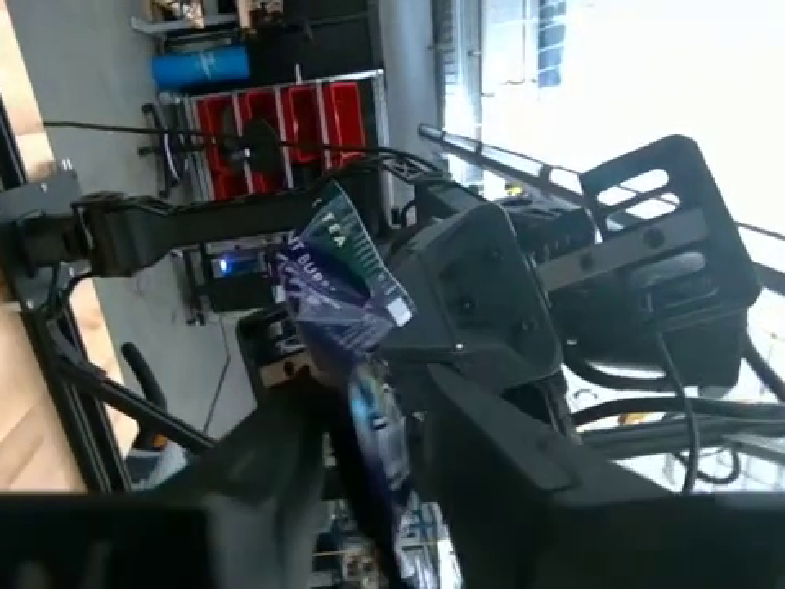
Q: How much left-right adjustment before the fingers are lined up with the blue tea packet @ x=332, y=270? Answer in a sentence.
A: With respect to the gripper tips, the lateral displacement of the blue tea packet @ x=332, y=270 is 9 mm to the left.
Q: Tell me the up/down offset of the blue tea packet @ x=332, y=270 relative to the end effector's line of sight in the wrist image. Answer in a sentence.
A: Aligning the fingers with the blue tea packet @ x=332, y=270, as seen in the wrist camera, takes a vertical move of 25 mm up.
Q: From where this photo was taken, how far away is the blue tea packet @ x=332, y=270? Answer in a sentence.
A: The camera's distance to the blue tea packet @ x=332, y=270 comes out to 103 mm.
